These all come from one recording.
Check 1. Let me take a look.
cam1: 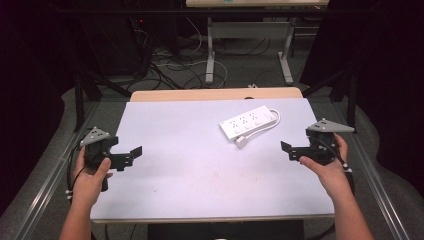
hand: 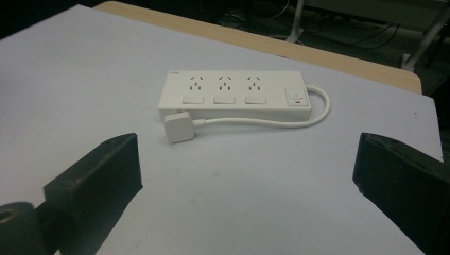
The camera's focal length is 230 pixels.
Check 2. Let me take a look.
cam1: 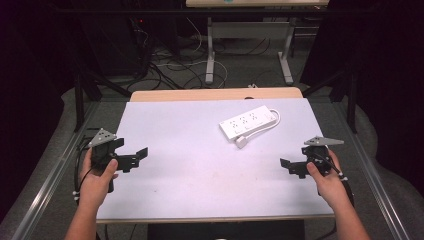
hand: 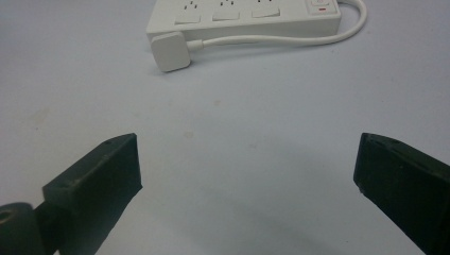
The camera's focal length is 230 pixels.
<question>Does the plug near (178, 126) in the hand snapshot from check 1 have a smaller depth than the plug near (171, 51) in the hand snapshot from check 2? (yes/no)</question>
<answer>no</answer>
